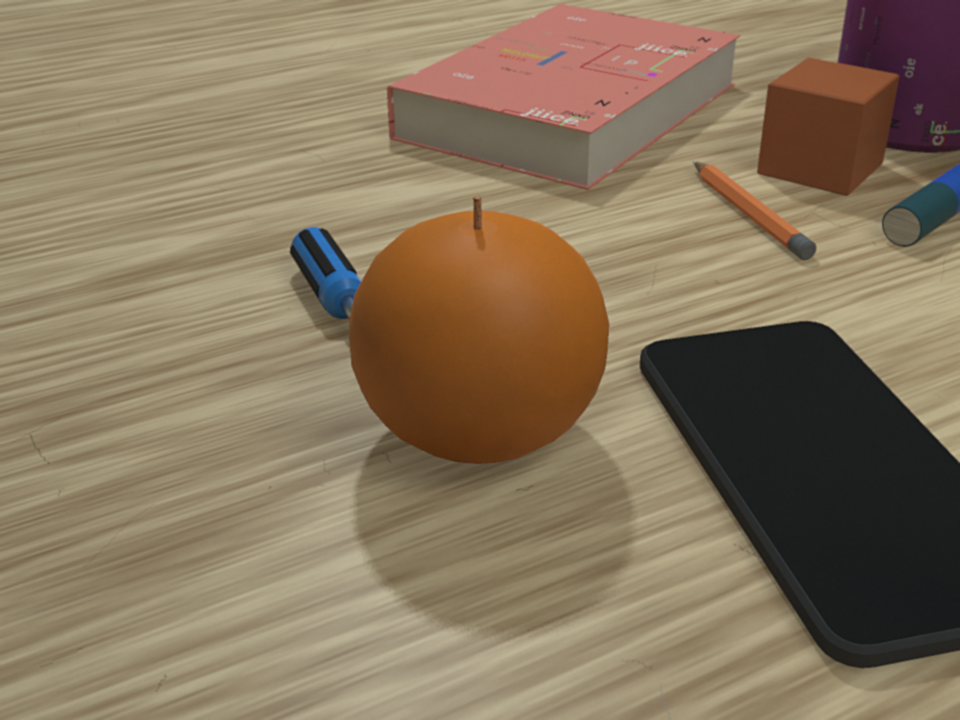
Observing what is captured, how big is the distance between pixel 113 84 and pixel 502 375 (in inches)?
17.62

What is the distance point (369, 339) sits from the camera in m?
0.350

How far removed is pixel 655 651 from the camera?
12.29 inches

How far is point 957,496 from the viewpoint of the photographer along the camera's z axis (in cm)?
35.2

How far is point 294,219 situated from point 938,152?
323mm

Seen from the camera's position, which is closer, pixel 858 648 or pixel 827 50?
pixel 858 648

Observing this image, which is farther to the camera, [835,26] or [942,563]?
[835,26]

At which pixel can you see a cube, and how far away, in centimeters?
(826, 125), 54.0 centimeters

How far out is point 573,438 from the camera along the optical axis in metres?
0.392

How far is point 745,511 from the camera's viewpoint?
1.144 ft

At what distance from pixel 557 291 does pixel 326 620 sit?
11.4cm

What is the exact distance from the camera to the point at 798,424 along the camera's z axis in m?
0.384

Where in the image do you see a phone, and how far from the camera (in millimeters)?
(824, 483), 358 millimeters

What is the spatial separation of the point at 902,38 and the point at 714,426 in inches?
11.08

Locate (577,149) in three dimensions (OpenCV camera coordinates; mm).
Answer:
(46, -99, 554)

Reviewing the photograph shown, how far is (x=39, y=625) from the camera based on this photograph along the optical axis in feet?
1.057

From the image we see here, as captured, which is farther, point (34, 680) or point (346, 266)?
point (346, 266)

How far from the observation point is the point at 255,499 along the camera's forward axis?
1.204ft

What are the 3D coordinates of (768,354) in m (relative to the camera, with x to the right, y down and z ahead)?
(0.103, -0.002, 0.420)
